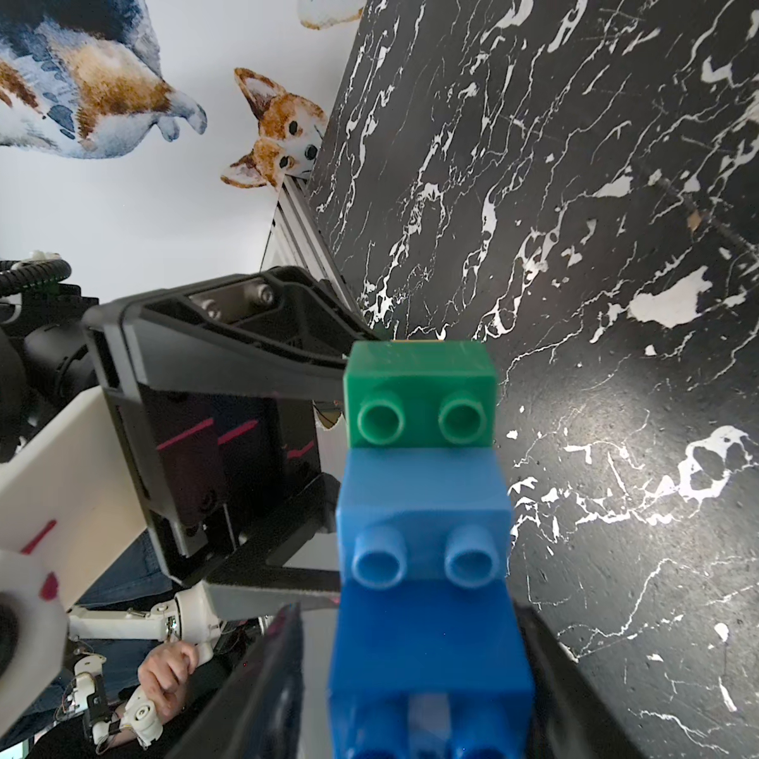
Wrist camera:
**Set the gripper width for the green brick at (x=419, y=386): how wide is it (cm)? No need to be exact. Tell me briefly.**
In reality, the green brick at (x=419, y=386) is 3 cm wide.

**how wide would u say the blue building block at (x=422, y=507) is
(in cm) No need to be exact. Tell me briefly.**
The blue building block at (x=422, y=507) has a width of 3 cm.

